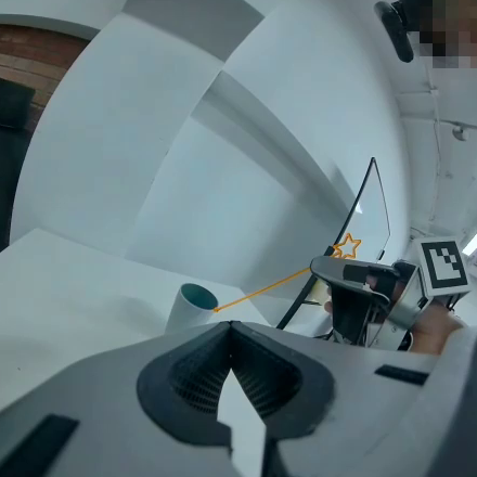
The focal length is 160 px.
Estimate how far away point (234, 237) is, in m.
0.846
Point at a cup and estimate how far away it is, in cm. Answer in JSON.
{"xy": [196, 314], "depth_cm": 26.0}
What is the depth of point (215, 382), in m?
0.085
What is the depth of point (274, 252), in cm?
100.6
